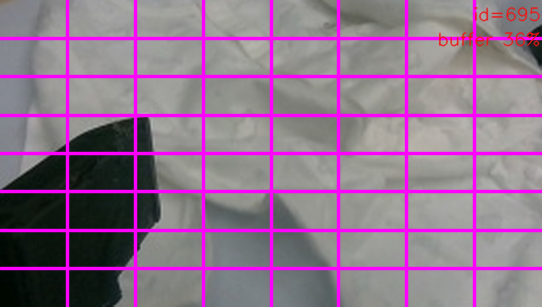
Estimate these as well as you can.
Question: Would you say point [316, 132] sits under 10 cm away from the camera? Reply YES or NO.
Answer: NO

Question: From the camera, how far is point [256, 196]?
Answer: 21.9 cm

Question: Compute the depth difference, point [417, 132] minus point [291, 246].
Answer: 3.7 cm

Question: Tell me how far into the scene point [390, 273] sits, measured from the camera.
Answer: 20.4 cm

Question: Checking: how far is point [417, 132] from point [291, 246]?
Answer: 9.9 cm

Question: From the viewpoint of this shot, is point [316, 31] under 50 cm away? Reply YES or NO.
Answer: YES

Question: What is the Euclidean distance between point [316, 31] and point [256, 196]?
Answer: 14.6 cm

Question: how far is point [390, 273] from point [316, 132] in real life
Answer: 7.8 cm

